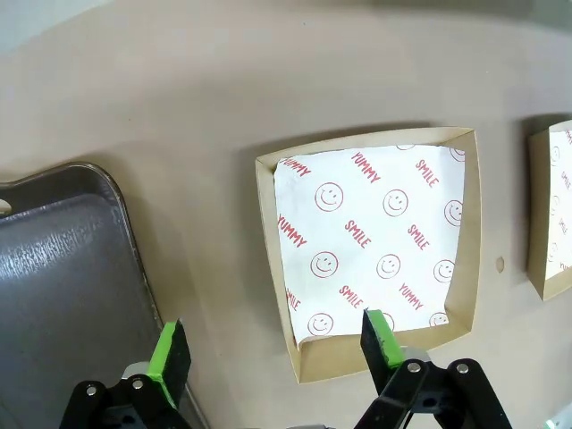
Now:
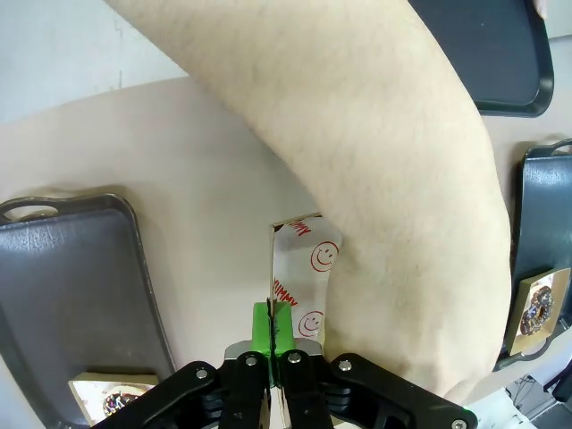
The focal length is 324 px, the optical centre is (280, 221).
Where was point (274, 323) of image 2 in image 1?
on the gripper
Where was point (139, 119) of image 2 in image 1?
[131, 42]
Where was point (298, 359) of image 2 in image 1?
on the gripper
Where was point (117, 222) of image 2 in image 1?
[99, 215]
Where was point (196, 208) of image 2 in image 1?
[233, 180]
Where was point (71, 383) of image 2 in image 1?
out of view
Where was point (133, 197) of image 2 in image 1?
[124, 171]
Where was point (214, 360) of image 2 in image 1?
[273, 419]
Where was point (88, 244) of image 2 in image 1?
[58, 256]
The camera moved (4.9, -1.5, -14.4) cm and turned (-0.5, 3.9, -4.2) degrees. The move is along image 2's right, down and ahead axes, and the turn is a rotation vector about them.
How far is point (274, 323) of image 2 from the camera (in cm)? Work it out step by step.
In image 1: it moves with the camera, so can't triangulate
Depth by eye ≈ 12.6 cm
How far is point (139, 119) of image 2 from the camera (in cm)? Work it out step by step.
In image 1: (131, 42)
Lens distortion: too large to triangulate
Depth by eye ≈ 30.3 cm
